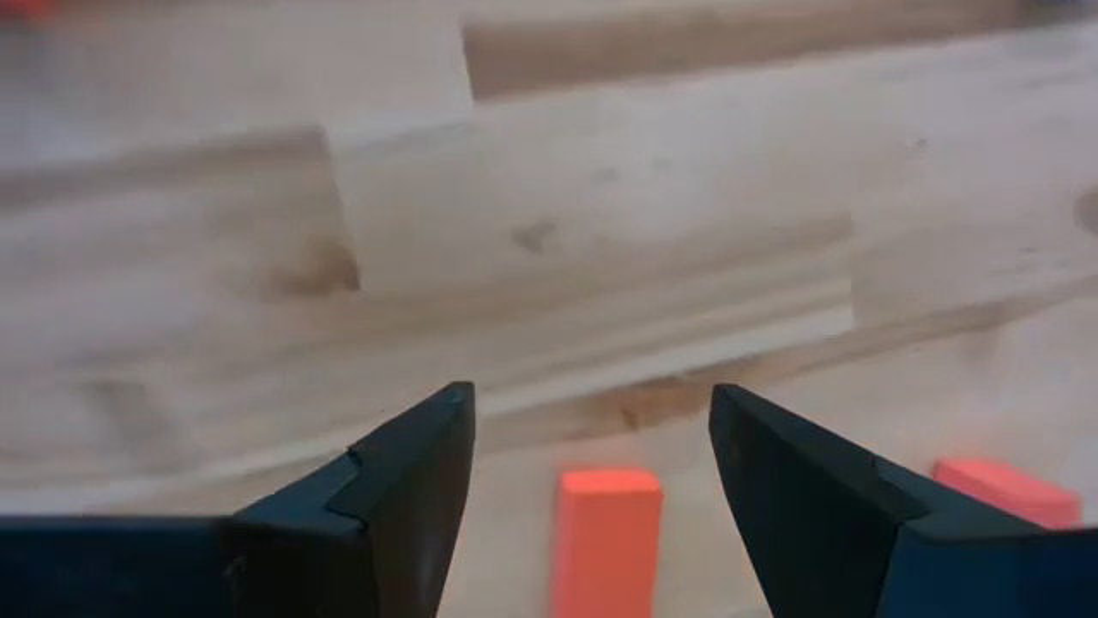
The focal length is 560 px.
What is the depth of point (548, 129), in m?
0.156
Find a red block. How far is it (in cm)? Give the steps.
Position in the image: (611, 498)
Opposite edges: (557, 541), (658, 547)
Size in pixels = √((658 - 557)² + (547 - 541)²) = 101 px
True size ≈ 3.2 cm
Depth = focal length × true size / size in pixels = 560 × 3.2 / 101 = 17.7 cm
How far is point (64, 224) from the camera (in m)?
0.137
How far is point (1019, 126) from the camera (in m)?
0.187
